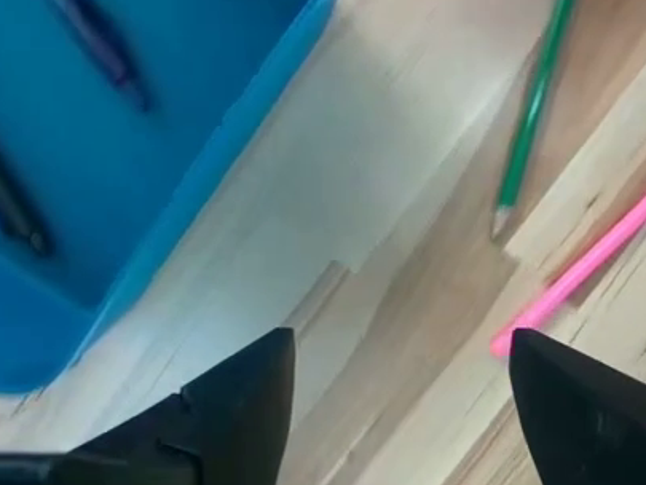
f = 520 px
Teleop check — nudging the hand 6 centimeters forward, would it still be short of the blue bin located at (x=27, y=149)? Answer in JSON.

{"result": true}

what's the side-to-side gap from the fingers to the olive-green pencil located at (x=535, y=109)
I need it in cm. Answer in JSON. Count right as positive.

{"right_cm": 6.1}

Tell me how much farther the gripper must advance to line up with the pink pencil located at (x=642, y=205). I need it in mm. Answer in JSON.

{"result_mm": 125}

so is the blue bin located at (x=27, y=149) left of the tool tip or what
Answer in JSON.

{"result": true}

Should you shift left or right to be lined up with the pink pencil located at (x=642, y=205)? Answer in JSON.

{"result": "right"}

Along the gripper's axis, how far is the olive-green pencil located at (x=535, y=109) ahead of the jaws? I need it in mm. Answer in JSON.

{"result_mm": 132}

